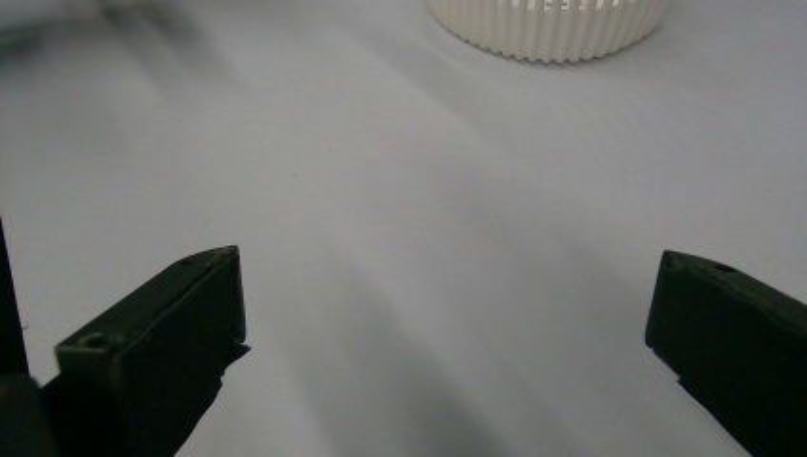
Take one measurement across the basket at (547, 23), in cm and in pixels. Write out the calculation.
Real size ~ 10.6 cm
Edge pixels: (450, 31), (651, 31)
Apparent size = 651 - 450 = 201 px
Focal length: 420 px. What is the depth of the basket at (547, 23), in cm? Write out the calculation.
Depth = focal length * real size / apparent size = 420 * 10.6 / 201 = 22.1 cm
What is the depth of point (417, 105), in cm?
21.7
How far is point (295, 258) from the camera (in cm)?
17.5
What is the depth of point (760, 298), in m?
0.07
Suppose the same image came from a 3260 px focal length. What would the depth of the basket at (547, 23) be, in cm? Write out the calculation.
Depth = focal length * real size / apparent size = 3260 * 10.6 / 201 = 171.9 cm
